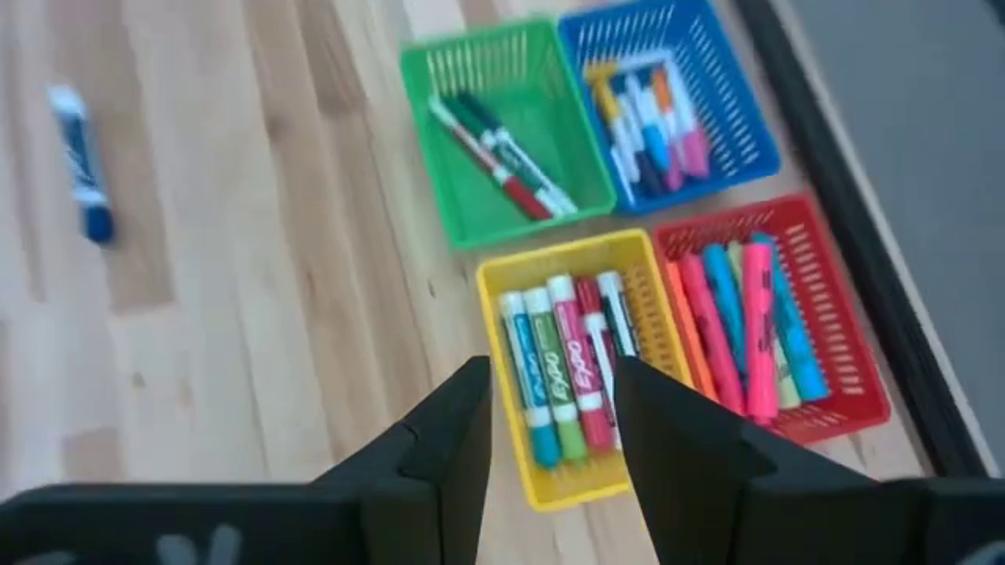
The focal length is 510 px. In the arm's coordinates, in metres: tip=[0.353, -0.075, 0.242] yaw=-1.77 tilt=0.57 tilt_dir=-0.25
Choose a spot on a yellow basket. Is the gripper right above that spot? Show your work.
Yellow basket: at (556, 484)
Where the gripper would land: (508, 386)
Gap right in the picture ≈ 0.028 m
Gap up in the picture ≈ -0.059 m
Picture right, in the arm's axes = (cos(yaw), sin(yaw)) = (cos(-1.77), sin(-1.77)) = (-0.198, -0.980)
Picture up, in the arm's axes = (-sin(yaw), cos(yaw)) = (0.980, -0.198)
Move = gap right * picture right + gap up * picture up = 0.028 * (-0.198, -0.980) + (-0.059) * (0.980, -0.198) = (-0.063, -0.016) m
Goal = tip + move = (0.353, -0.075) + (-0.063, -0.016) = (0.290, -0.091) m
Distance to move = sqrt((-0.063)^2 + (-0.016)^2) = 0.065 m
Lined up (within 0.02 m)? 0.065 >= 0.02, so no
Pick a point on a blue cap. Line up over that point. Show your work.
Blue cap: at (98, 223)
Where the gripper would land: (508, 386)
Gap right in the picture ≈ -0.294 m
Gap up in the picture ≈ 0.112 m
Picture right, in the arm's axes = (cos(yaw), sin(yaw)) = (cos(-1.77), sin(-1.77)) = (-0.198, -0.980)
Picture up, in the arm's axes = (-sin(yaw), cos(yaw)) = (0.980, -0.198)
Move = gap right * picture right + gap up * picture up = -0.294 * (-0.198, -0.980) + 0.112 * (0.980, -0.198) = (0.168, 0.266) m
Goal = tip + move = (0.353, -0.075) + (0.168, 0.266) = (0.521, 0.191) m
Distance to move = sqrt(0.168^2 + 0.266^2) = 0.315 m
Lined up before moving (within 0.02 m)? 0.315 >= 0.02, so no
